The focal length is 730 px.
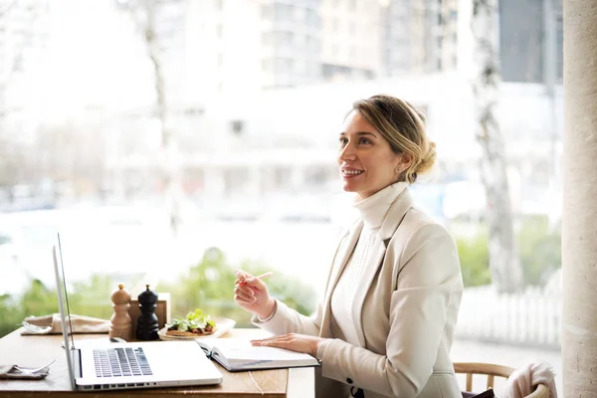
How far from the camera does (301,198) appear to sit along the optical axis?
486 cm

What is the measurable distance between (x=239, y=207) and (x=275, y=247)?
14.3 inches

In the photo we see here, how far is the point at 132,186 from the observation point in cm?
490

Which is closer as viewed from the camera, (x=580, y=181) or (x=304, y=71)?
(x=580, y=181)

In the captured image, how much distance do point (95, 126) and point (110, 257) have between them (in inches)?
37.9

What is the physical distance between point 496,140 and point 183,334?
10.3 ft

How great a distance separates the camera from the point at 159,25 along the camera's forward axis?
5.11m

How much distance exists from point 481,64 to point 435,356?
328 cm

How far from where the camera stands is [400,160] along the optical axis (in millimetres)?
2314

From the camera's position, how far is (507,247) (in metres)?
4.94

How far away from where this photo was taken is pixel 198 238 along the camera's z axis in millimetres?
4953

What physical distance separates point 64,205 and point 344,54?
213 centimetres

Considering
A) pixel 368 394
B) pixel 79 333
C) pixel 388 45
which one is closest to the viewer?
pixel 368 394

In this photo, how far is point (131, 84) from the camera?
5039mm

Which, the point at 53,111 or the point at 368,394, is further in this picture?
the point at 53,111

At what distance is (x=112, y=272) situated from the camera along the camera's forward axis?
178 inches

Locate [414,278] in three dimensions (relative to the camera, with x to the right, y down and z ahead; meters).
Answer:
(0.32, 0.22, 2.04)

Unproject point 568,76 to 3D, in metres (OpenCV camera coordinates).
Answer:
(0.93, -0.42, 2.53)

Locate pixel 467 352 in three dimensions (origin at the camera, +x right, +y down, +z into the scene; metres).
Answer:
(1.11, 1.01, 4.83)

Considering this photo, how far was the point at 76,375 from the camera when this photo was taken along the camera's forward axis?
1898 mm

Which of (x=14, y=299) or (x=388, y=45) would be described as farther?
(x=388, y=45)

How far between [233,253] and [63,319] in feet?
9.86

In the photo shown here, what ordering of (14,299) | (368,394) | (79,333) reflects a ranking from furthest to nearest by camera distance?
(14,299) > (79,333) > (368,394)
